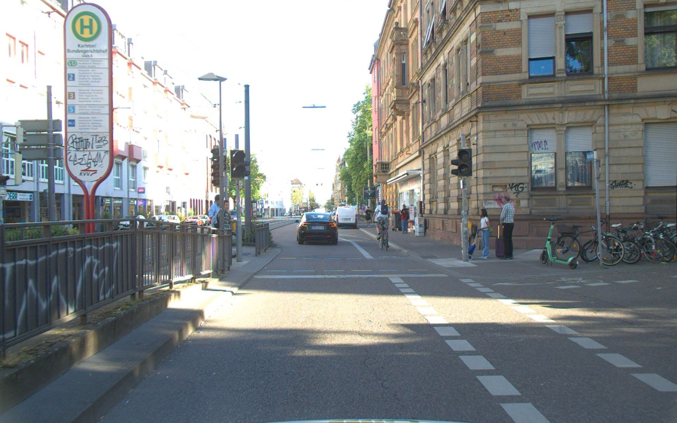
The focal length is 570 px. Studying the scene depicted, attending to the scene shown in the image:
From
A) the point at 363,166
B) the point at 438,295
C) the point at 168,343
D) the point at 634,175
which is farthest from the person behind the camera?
the point at 363,166

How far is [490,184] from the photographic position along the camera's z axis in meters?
19.9

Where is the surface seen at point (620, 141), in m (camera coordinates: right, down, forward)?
(9.15, -2.10, 18.84)

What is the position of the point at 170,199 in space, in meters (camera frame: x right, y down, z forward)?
(-21.60, -0.98, 70.89)

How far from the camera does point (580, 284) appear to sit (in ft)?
35.8

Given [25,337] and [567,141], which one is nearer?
[25,337]

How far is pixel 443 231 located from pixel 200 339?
20.5 metres

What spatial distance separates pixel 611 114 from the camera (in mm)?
18939

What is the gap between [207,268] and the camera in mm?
11000

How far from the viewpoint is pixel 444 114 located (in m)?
25.9

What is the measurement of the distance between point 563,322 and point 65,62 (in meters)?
6.79

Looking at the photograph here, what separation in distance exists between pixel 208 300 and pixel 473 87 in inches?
602

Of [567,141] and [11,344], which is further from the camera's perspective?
[567,141]

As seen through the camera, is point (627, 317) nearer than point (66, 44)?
No

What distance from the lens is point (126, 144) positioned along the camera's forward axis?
5393cm

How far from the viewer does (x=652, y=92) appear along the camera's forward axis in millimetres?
18516

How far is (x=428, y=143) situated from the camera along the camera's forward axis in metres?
29.7

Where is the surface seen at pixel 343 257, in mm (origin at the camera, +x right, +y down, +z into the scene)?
(-22, 1495, 18058)

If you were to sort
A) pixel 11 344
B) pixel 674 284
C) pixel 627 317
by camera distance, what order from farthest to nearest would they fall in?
pixel 674 284, pixel 627 317, pixel 11 344

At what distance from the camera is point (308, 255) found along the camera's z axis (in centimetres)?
1869

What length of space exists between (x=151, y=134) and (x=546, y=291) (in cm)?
5944

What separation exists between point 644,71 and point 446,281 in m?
11.8

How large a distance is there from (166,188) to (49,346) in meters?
67.1
